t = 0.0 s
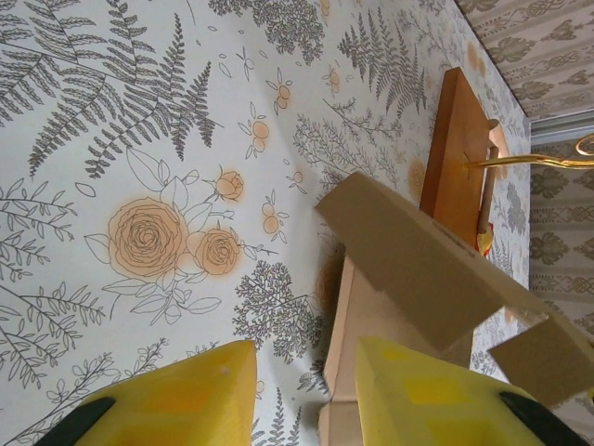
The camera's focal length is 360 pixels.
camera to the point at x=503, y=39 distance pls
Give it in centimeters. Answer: 56 cm
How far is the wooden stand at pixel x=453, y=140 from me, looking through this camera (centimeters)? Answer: 41 cm
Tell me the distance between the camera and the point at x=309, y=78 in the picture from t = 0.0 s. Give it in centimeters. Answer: 27 cm
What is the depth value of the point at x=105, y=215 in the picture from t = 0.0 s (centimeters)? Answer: 17 cm
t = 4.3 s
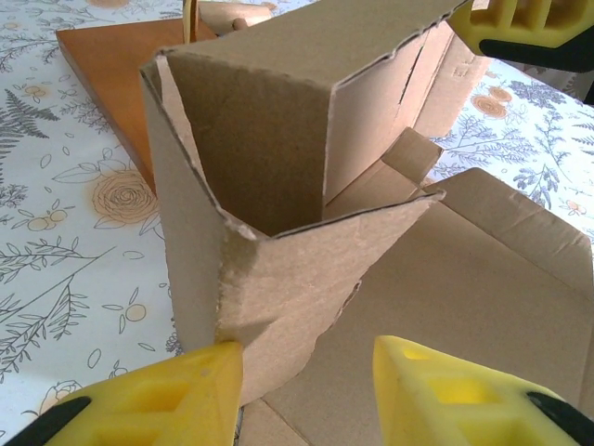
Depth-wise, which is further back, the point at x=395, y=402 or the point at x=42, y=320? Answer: the point at x=42, y=320
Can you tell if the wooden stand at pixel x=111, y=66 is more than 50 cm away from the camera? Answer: no
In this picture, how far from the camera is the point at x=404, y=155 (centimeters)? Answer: 27 cm
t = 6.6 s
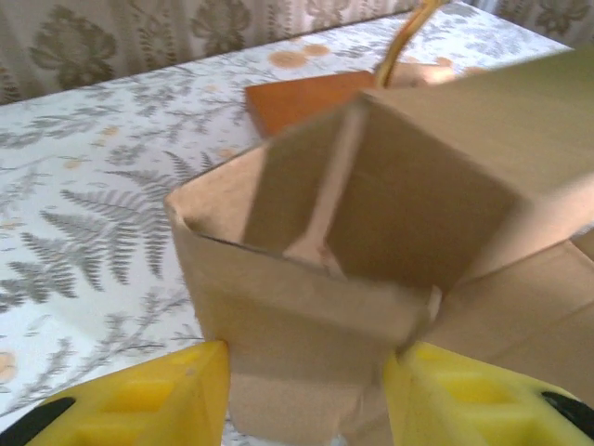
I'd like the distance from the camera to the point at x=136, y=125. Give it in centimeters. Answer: 29 cm
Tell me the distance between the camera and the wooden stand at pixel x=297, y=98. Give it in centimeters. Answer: 30 cm
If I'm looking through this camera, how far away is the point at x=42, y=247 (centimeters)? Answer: 21 cm
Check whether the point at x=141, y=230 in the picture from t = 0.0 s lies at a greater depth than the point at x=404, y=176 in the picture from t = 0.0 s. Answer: no
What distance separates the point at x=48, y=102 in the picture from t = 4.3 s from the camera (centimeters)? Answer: 25 cm
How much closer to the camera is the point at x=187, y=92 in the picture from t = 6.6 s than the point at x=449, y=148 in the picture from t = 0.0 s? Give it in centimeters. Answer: 8 cm
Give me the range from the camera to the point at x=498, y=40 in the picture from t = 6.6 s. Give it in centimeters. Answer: 45 cm
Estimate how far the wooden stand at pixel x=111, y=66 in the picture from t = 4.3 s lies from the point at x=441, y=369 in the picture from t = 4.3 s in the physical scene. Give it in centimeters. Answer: 29 cm
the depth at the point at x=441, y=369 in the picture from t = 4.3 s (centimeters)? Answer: 7 cm
